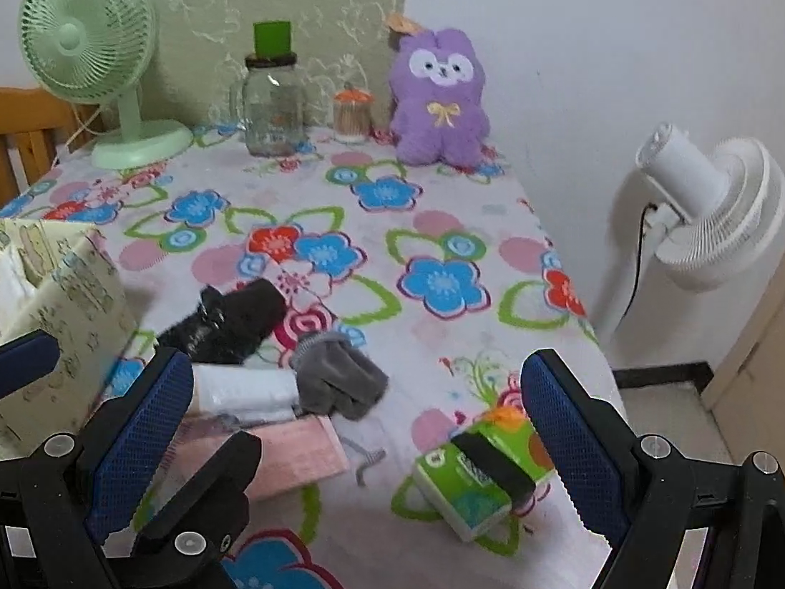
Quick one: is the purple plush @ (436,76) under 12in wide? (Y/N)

Y

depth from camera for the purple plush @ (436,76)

about 23in

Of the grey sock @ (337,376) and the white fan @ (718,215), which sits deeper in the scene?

the white fan

